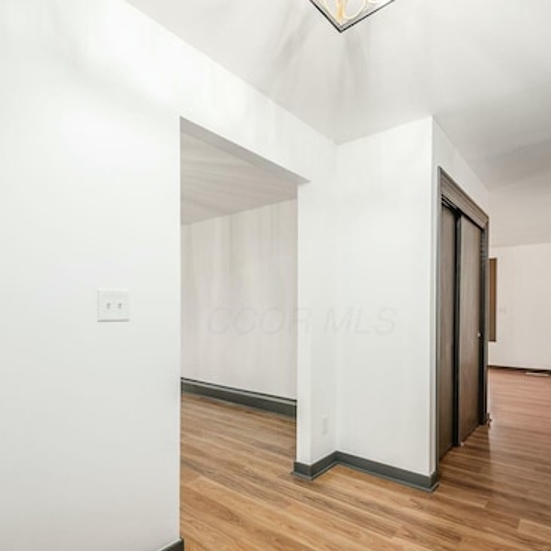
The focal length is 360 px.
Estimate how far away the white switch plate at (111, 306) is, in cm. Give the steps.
Opposite edges: (96, 306), (129, 306)
Physical span ≈ 13.0 cm
Span in the image = 129 − 96 = 33 px
Depth = focal length × physical span / span in the image = 360 × 13.0 / 33 = 141.8 cm
